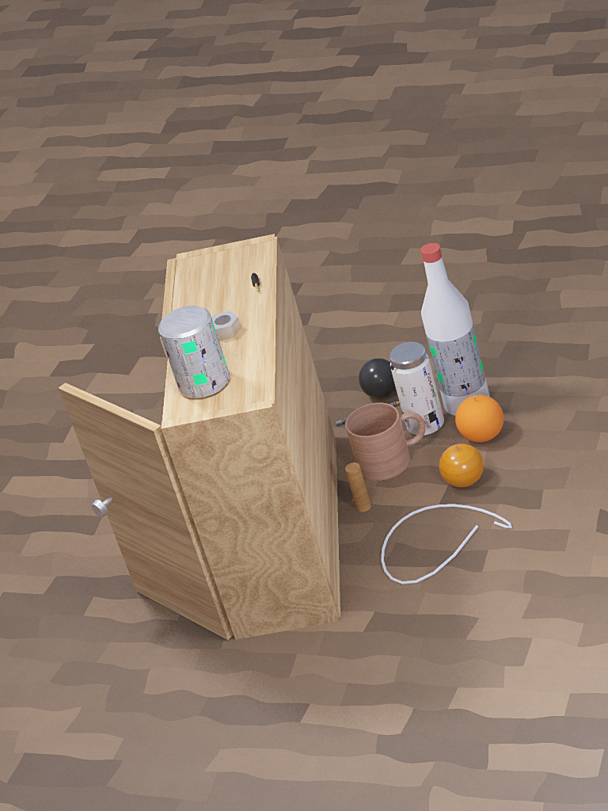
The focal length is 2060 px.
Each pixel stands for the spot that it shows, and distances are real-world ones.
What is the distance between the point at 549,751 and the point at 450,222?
1349 mm

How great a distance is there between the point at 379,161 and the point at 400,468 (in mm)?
987

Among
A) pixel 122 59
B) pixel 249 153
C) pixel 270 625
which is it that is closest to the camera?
pixel 270 625

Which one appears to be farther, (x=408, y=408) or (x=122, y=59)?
(x=122, y=59)

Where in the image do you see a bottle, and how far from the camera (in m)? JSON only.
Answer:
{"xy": [450, 335], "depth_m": 3.229}

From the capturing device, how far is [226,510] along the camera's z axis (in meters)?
2.88

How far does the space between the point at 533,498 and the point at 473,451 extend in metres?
0.12

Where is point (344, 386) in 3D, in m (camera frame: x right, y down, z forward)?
(0.069, -0.031, 3.466)

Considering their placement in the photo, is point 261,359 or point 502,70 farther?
point 502,70

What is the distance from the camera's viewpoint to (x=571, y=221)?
12.154ft

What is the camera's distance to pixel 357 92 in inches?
168.87

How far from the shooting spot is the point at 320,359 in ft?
11.63

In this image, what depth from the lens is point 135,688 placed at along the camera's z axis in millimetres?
2993

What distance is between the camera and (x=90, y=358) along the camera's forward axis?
12.211ft

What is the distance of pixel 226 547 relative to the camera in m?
2.92

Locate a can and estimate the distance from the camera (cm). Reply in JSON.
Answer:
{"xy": [194, 352], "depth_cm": 278.0}

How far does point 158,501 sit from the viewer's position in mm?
2916

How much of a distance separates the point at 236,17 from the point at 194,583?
2.07m

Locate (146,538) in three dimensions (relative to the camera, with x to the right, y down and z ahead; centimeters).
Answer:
(-23.2, 19.4, 302.2)
